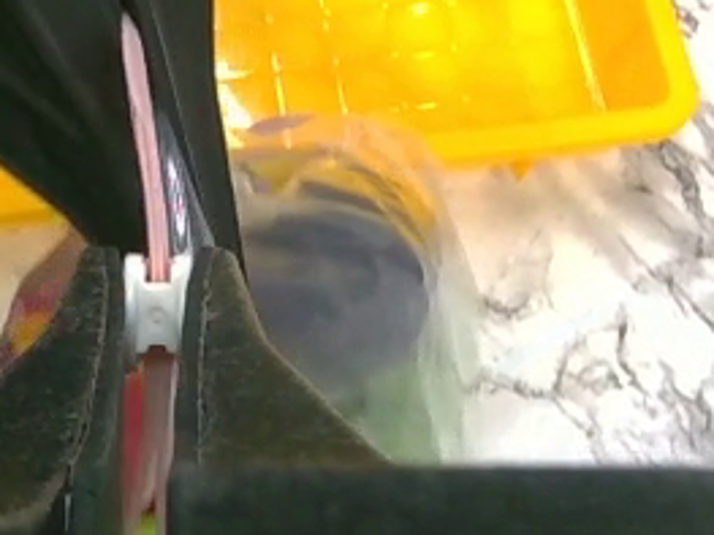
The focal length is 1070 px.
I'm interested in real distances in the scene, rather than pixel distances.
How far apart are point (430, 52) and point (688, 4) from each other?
0.124 meters

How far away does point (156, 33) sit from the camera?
14.9 cm

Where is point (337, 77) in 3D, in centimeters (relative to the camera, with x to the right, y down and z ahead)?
(-0.9, -8.6, 48.3)

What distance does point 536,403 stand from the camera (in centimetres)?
45.7

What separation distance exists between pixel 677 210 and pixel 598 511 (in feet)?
1.532

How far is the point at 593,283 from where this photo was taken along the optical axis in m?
0.472

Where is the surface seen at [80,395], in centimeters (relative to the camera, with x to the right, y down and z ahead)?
(-2.4, 1.1, 9.3)

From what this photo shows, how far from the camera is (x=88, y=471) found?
0.077m

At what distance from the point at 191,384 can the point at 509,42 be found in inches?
16.58

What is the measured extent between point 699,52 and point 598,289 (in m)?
0.124

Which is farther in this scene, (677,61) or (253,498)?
(677,61)

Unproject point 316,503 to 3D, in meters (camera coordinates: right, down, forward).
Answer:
(-0.001, 0.007, 0.034)

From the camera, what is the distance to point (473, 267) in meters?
0.469

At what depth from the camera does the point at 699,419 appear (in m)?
0.461

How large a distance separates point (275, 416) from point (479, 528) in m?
0.056

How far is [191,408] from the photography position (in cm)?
9.2

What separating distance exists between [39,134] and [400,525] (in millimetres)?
148

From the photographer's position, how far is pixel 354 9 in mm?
493

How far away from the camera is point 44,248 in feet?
1.492
